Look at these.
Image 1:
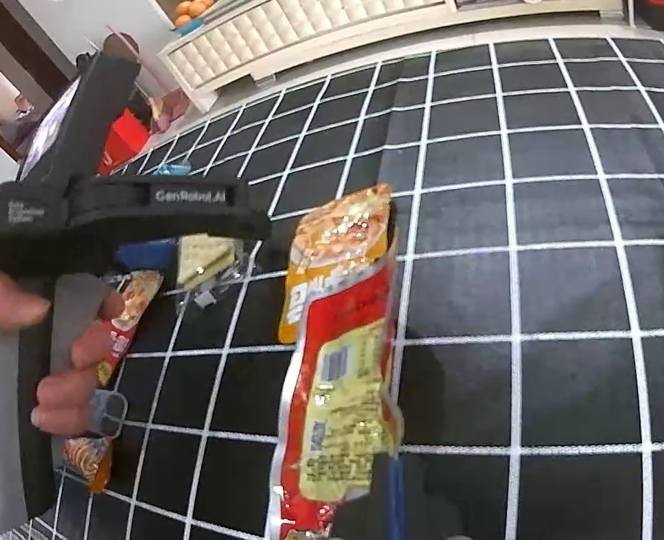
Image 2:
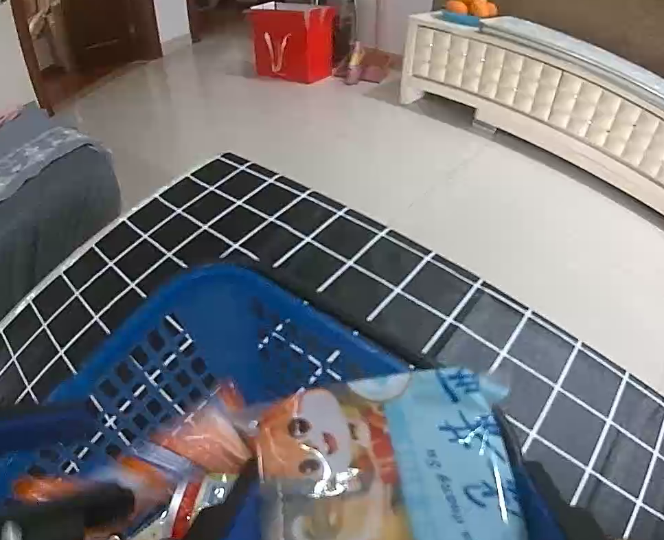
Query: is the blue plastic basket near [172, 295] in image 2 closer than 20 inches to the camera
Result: yep
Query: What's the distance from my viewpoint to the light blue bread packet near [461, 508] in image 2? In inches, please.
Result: 3.4 inches
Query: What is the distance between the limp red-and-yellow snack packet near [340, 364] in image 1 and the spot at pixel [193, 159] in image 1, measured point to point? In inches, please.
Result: 12.6 inches
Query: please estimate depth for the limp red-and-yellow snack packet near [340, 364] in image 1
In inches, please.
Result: 7.0 inches
